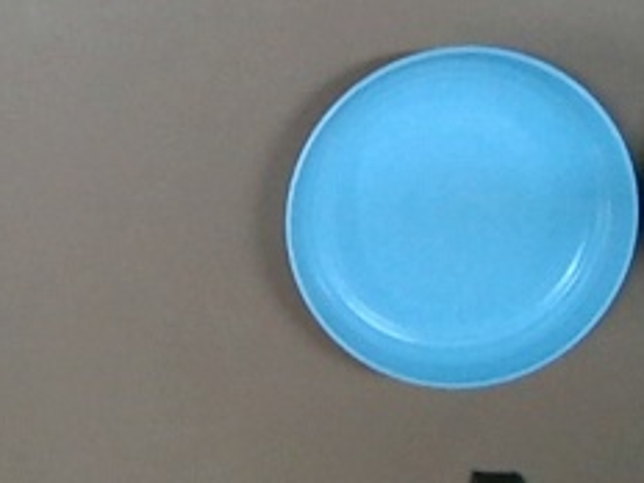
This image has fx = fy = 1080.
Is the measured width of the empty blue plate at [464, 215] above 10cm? Yes
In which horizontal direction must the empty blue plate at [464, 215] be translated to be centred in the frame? left
